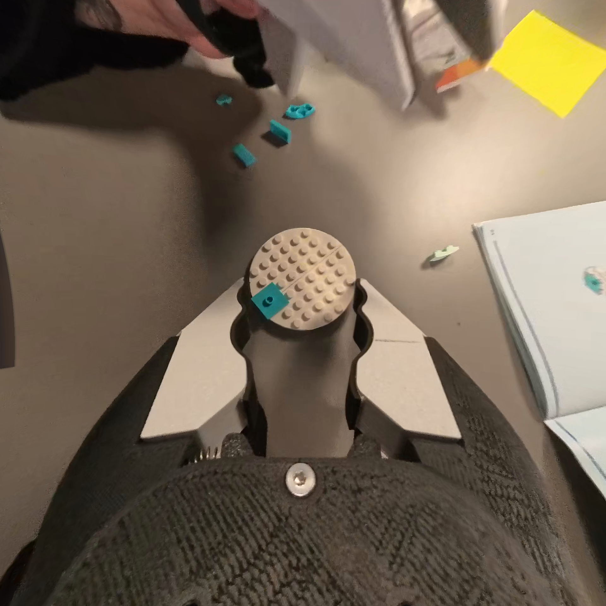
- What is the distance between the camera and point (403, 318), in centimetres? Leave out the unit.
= 10.1
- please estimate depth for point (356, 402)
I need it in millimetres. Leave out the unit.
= 72
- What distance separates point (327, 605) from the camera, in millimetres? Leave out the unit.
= 37
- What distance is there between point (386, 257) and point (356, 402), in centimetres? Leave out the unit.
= 11.6
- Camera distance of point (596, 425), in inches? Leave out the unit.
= 5.6
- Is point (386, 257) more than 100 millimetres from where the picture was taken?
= Yes
